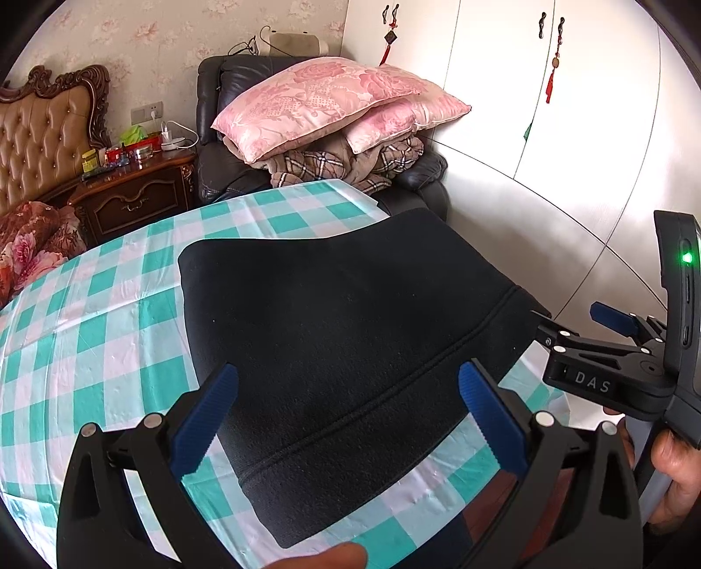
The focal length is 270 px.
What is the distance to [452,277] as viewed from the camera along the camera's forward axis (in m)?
0.265

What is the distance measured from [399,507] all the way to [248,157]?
724mm

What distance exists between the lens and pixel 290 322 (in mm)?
219

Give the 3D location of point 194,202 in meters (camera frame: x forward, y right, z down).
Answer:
(0.934, -0.636, -0.352)

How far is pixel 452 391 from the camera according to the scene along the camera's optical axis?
0.177 meters

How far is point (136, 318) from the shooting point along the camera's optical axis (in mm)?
261

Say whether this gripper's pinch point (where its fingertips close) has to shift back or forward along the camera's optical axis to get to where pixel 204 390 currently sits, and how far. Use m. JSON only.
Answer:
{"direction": "back", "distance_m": 0.049}

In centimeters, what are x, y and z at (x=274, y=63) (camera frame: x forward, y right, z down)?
(80.6, -31.9, -94.7)

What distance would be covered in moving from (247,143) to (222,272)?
20.55 inches

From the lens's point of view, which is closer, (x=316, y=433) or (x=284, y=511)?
(x=284, y=511)

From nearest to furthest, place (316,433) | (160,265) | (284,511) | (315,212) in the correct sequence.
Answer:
(284,511) → (316,433) → (160,265) → (315,212)

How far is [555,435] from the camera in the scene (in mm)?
52

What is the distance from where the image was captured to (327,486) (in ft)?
0.414

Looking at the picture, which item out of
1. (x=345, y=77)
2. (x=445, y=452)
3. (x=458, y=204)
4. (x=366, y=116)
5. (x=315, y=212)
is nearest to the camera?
(x=445, y=452)

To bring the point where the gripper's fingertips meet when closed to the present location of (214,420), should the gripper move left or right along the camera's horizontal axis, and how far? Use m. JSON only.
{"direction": "left", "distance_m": 0.049}

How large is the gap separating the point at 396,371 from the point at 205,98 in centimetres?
125.4

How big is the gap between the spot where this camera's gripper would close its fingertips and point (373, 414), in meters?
0.062

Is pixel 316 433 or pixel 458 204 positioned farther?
pixel 458 204

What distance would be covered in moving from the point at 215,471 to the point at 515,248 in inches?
40.88

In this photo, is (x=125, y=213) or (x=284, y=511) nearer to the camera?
(x=284, y=511)

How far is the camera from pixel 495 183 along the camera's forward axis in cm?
83.1

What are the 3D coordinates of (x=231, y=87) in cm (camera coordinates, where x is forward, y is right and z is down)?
(80.2, -48.9, -82.8)

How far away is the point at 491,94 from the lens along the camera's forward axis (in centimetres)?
67.8

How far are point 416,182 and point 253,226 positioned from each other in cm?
70.3

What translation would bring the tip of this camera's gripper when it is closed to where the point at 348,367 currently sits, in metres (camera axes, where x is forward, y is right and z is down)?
(0.062, -0.001, 0.023)

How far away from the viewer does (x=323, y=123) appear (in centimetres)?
63.0

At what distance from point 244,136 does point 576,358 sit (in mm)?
779
